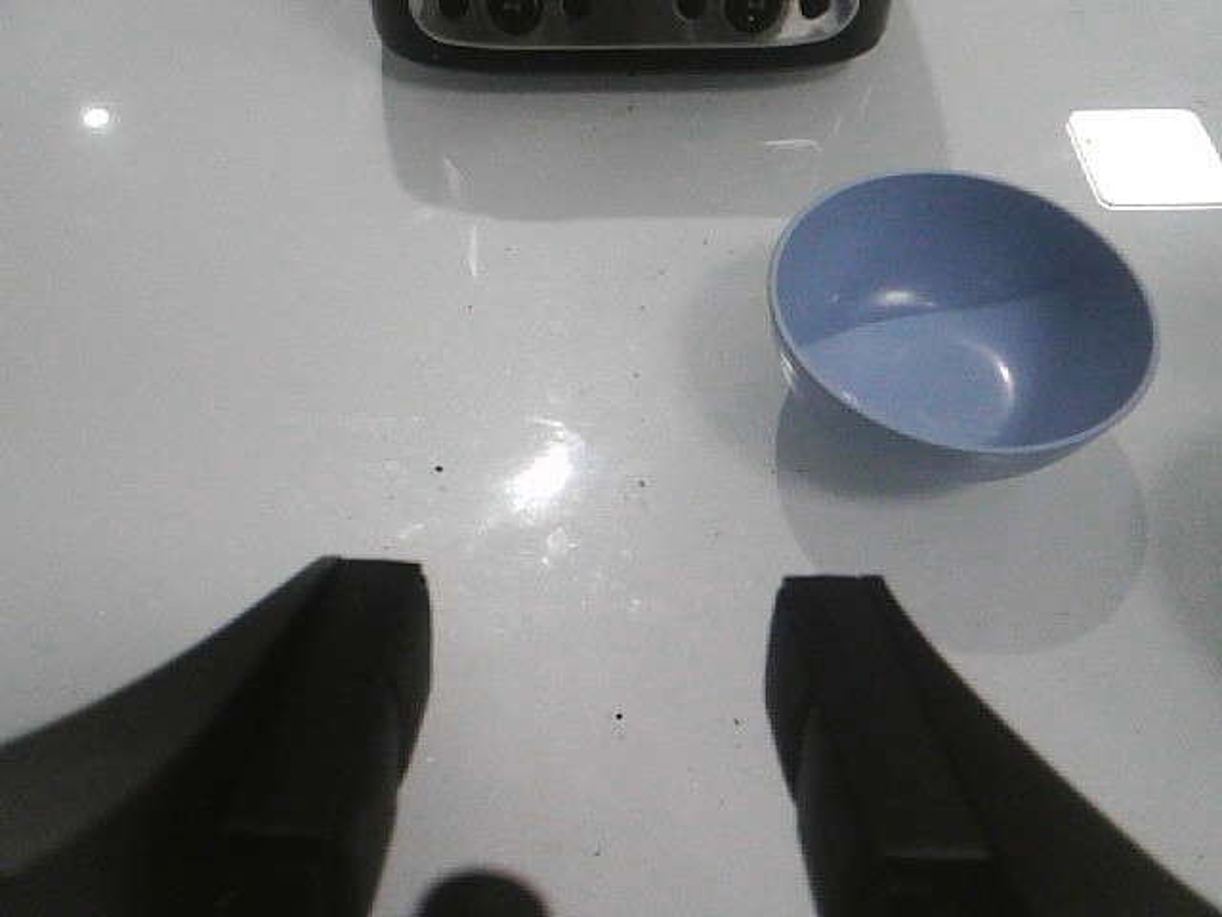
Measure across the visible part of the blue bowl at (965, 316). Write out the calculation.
Physical span ≈ 13.3 cm
Opposite edges: (779, 239), (1144, 384)
Apparent span = sqrt((1144 - 779)^2 + (384 - 239)^2) = 393 px
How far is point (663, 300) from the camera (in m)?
0.412
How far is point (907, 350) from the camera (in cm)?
39.0
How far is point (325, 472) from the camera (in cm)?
36.1
